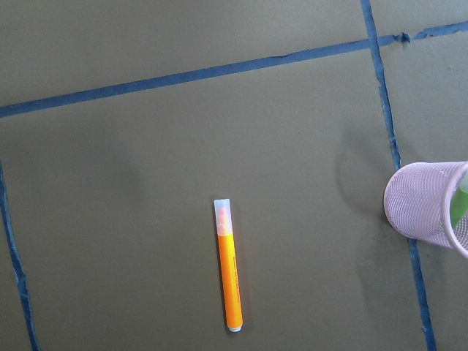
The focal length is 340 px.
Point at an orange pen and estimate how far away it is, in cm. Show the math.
Pixel: (231, 292)
Endpoints: (221, 200), (235, 331)
Span in the image = sqrt((235 - 221)^2 + (331 - 200)^2) = 132 px
True span ≈ 13.3 cm
Distance from the camera = focal length * true span / span in the image = 340 * 13.3 / 132 = 34.3 cm
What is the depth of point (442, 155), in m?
0.367
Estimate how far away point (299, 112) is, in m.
0.355
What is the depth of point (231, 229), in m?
0.344
